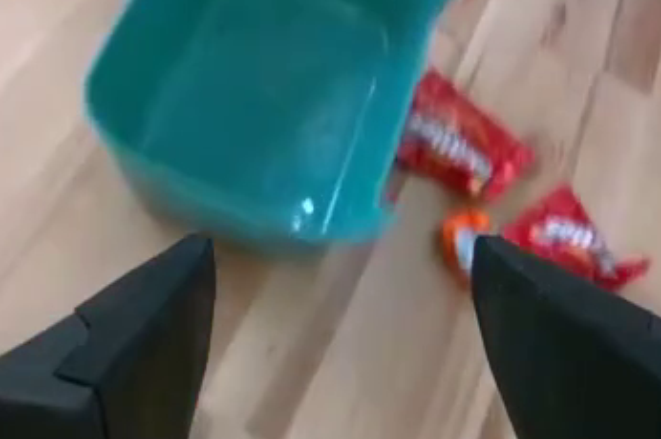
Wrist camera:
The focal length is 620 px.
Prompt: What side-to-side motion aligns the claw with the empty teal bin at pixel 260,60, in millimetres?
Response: left by 31 millimetres

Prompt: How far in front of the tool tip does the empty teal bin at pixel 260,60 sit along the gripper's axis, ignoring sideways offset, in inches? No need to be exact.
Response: 11 inches

